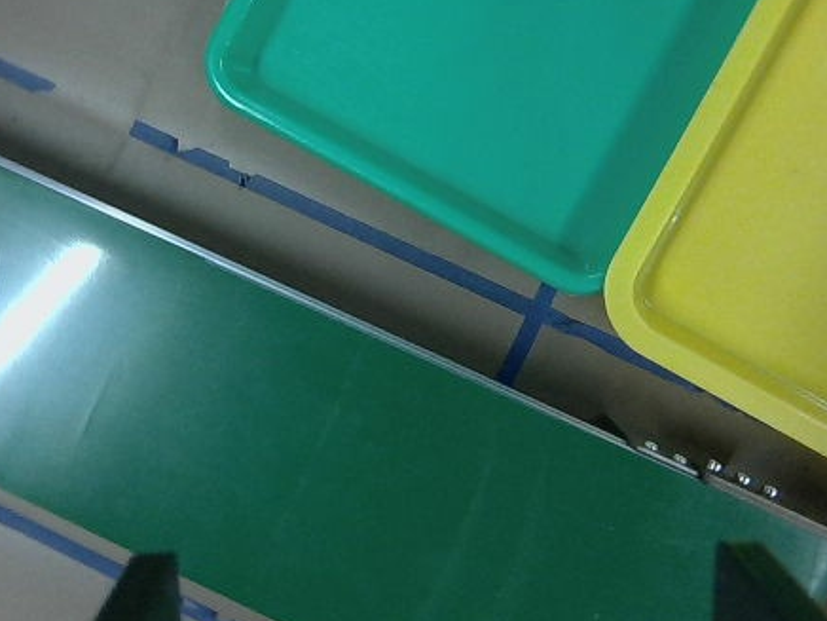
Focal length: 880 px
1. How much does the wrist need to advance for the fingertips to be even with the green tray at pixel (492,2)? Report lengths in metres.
0.336
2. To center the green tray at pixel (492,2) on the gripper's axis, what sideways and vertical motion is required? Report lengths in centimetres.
5.0 to the right, 15.4 up
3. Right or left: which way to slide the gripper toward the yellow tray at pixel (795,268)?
right
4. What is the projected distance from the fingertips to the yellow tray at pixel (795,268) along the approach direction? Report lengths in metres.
0.314
